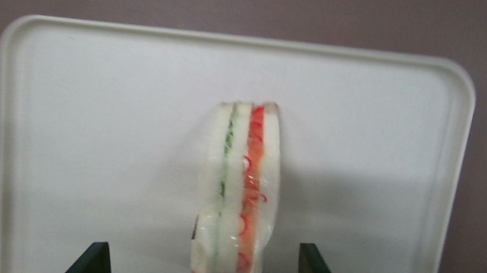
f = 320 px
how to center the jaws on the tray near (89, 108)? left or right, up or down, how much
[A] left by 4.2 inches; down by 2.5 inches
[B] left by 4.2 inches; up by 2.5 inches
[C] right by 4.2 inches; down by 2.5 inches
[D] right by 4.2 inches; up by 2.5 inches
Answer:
B
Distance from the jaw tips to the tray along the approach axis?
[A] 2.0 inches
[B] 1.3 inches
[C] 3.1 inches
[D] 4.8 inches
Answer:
D
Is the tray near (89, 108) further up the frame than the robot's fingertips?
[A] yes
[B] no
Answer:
A
